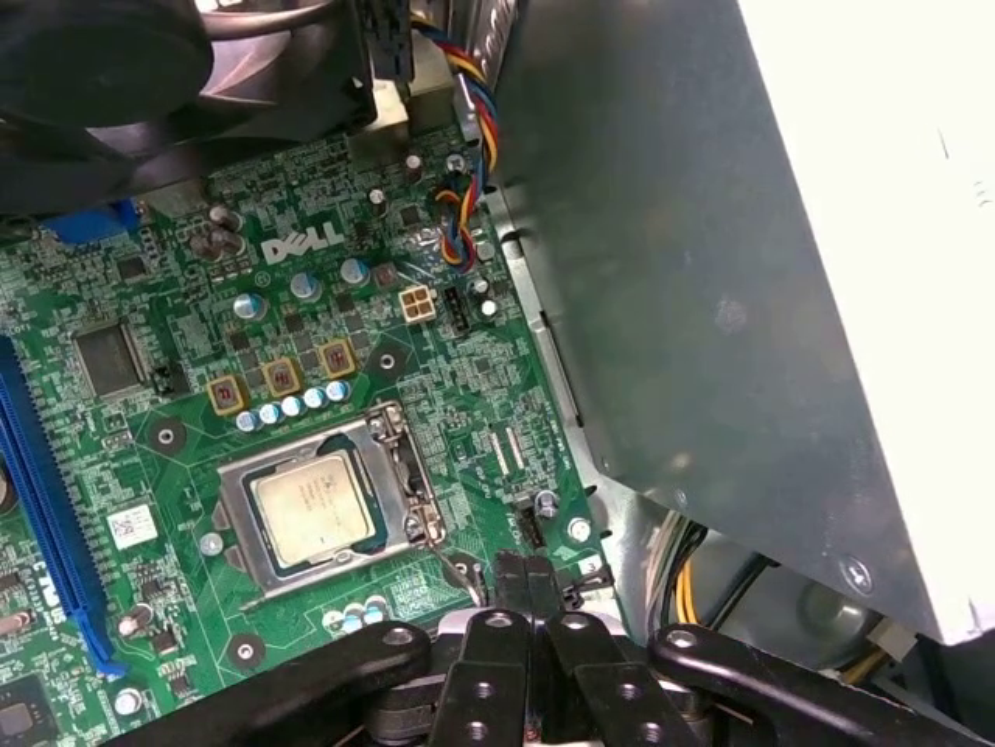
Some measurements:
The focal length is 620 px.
### How wide is the cpu, for grasping purposes?
(A) 1.3 inches (B) 0.7 inches
A

### What's the spatial distance between the grey power supply box at (731, 265) and the cpu at (314, 508)?
(A) 2.4 inches (B) 3.8 inches (C) 1.5 inches (D) 6.0 inches
D

### Do you think the green motherboard or the grey power supply box is closer to the camera?
(A) the green motherboard (B) the grey power supply box
B

